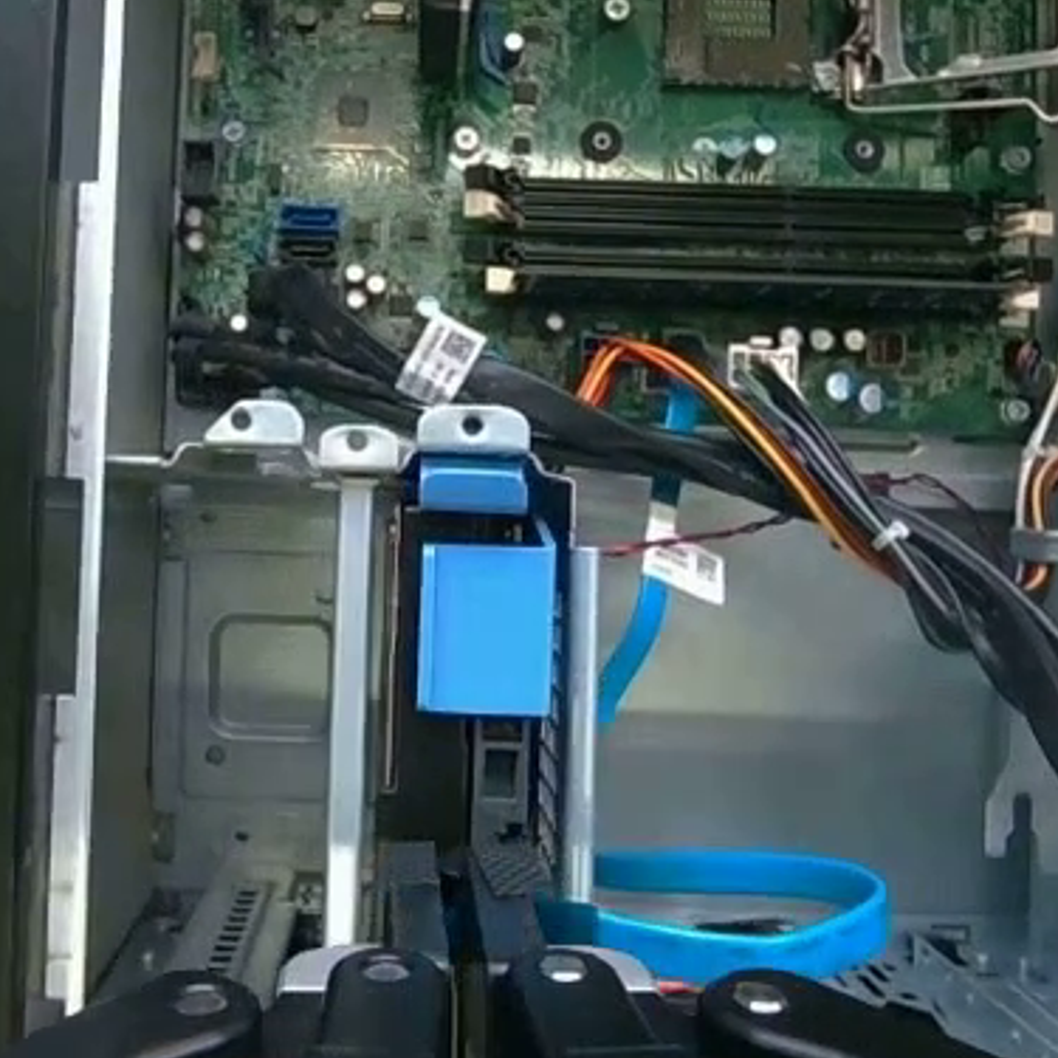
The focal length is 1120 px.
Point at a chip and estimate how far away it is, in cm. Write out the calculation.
Position in the image: (737, 1)
Endpoints: (667, 16), (811, 16)
Size in the image = 811 − 667 = 144 px
Physical size ≈ 4.1 cm
Distance = focal length × physical size / size in the image = 1120 × 4.1 / 144 = 31.9 cm
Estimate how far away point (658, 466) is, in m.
0.26
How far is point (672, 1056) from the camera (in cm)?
9.3
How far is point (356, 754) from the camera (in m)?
0.18
